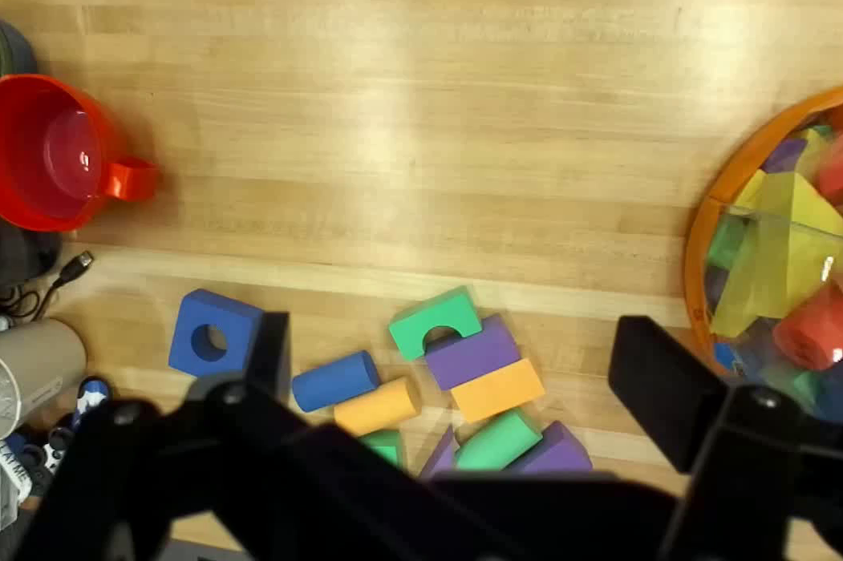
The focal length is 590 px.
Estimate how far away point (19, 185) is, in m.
0.571
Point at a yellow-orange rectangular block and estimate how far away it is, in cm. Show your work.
Location: (507, 387)
Edges: (458, 408), (536, 375)
Size in pixels = sqrt((536 - 458)^2 + (408 - 375)^2) = 85 px
Actual size ≈ 7.4 cm
Depth = focal length * actual size / size in pixels = 590 * 7.4 / 85 = 51.4 cm
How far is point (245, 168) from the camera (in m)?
0.571
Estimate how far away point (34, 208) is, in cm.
56.9
